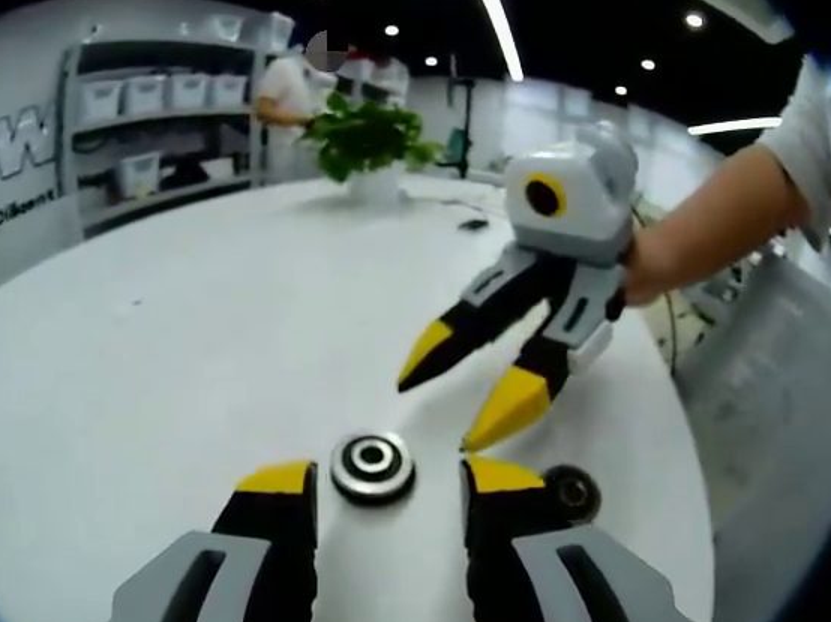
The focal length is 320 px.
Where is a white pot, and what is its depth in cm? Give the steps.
Location: (372, 186)
Edge pixels: (348, 183), (398, 183)
Span in pixels = 398 - 348 = 50 px
Actual span ~ 12.8 cm
Distance from the camera = focal length * actual span / span in pixels = 320 * 12.8 / 50 = 81.9 cm
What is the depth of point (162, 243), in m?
0.51
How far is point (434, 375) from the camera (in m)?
0.19
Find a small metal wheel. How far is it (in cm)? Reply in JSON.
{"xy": [372, 466], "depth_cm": 14.3}
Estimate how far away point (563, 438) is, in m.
0.18
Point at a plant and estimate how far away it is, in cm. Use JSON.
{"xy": [366, 137], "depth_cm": 66.6}
